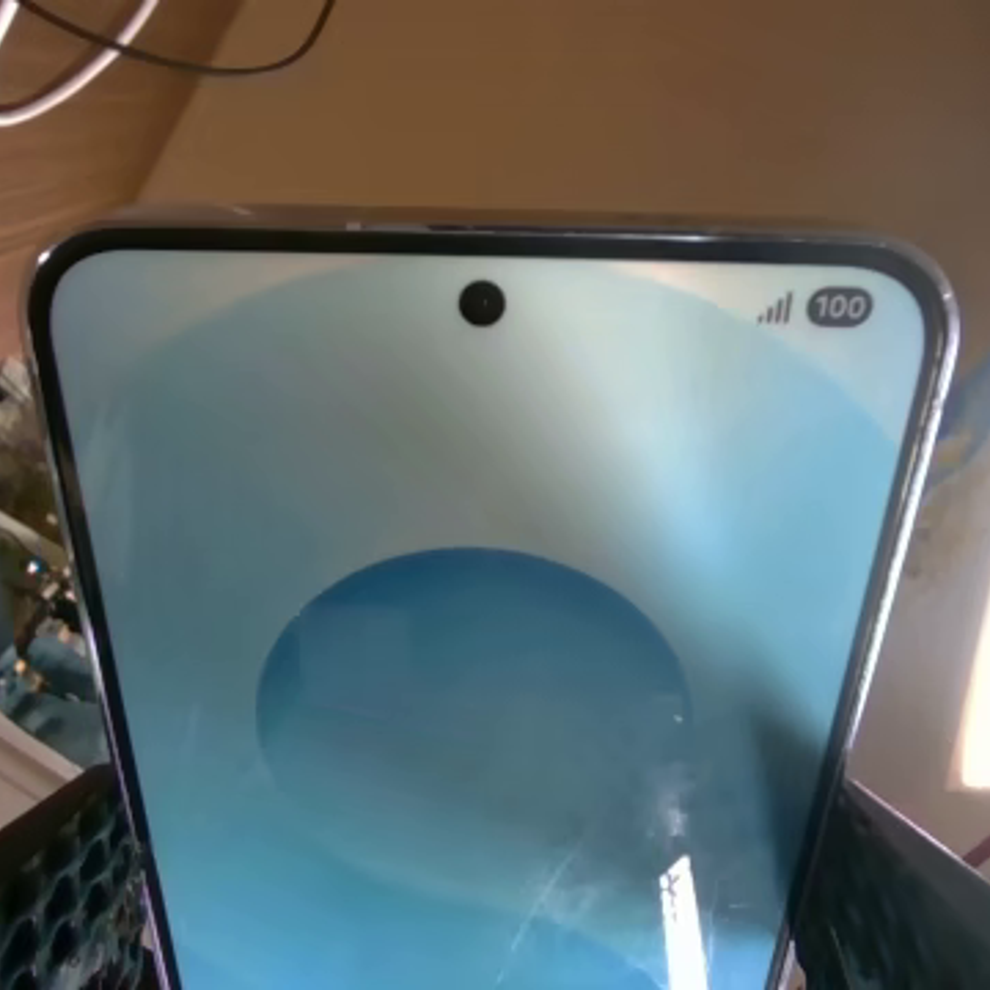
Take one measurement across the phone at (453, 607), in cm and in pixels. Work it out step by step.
Real size: about 7.2 cm
Edges: (86, 607), (886, 607)
Size in the image = 886 - 86 = 800 px
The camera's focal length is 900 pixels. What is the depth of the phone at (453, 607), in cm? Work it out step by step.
Distance from the camera = focal length * real size / size in the image = 900 * 7.2 / 800 = 8.1 cm
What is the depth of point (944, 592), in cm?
281.2
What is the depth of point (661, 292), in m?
0.070
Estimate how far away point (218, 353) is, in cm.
7.2
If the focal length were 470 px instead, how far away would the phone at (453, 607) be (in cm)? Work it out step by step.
Distance from the camera = focal length * real size / size in the image = 470 * 7.2 / 800 = 4.2 cm
